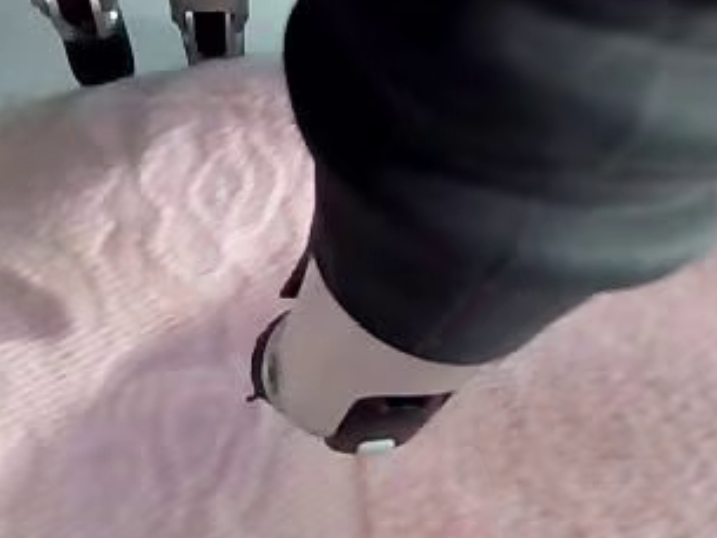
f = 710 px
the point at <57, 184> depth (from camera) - 13 cm.
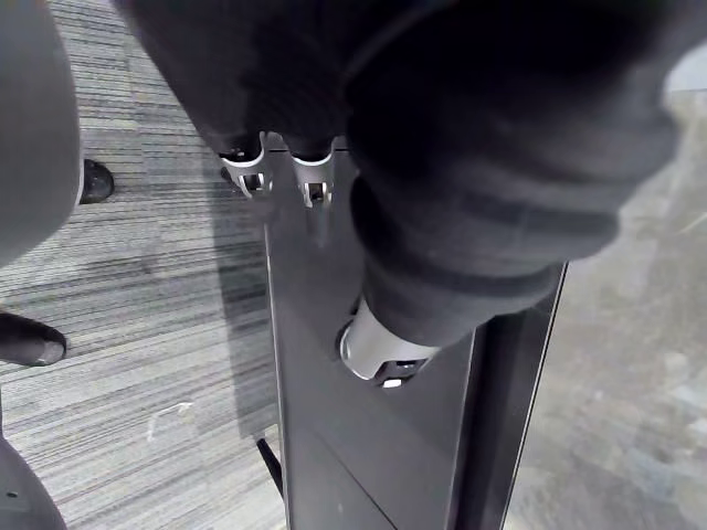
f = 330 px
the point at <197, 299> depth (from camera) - 63 cm.
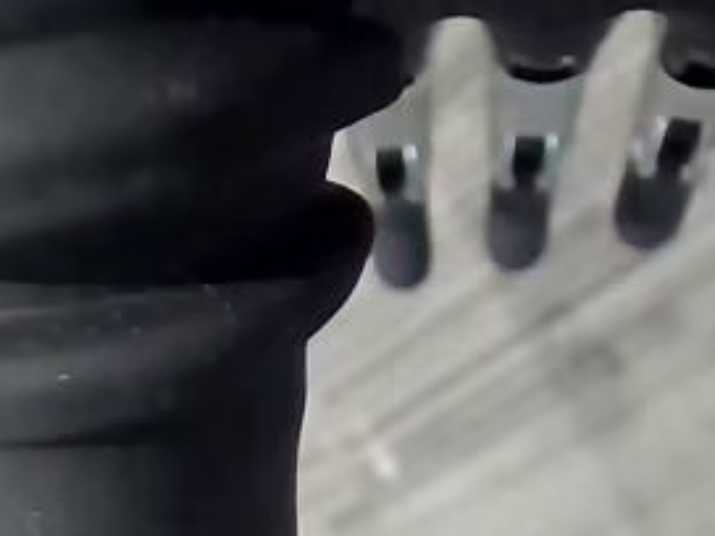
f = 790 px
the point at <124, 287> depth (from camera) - 5 cm.
